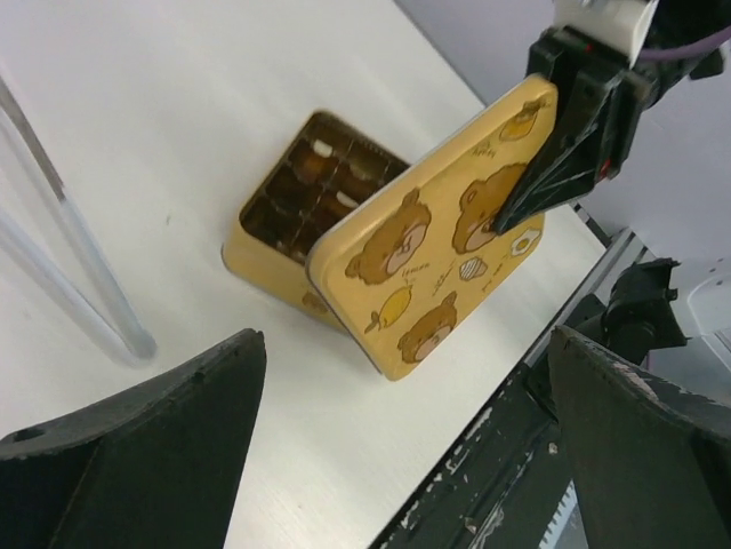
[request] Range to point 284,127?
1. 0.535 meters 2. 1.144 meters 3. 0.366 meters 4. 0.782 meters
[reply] 1.
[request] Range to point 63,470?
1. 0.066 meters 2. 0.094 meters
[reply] 1.
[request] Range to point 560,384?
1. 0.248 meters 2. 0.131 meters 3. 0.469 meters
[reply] 2.
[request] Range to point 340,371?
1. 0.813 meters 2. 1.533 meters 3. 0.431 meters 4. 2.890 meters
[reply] 3.
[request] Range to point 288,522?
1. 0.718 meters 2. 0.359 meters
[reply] 2.
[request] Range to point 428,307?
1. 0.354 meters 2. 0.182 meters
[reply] 1.
